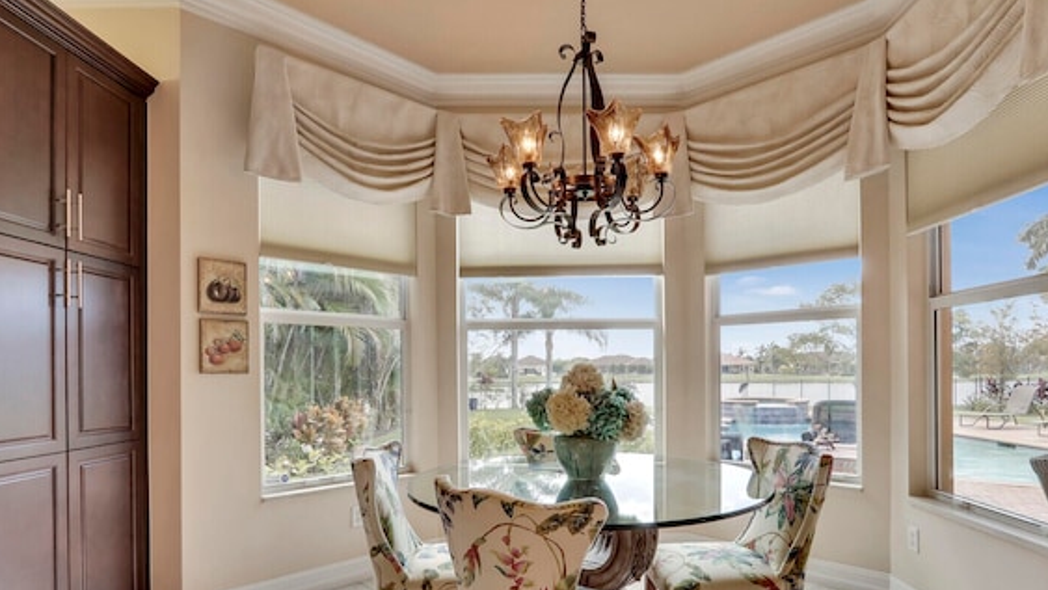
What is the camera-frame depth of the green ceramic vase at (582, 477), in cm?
207.0
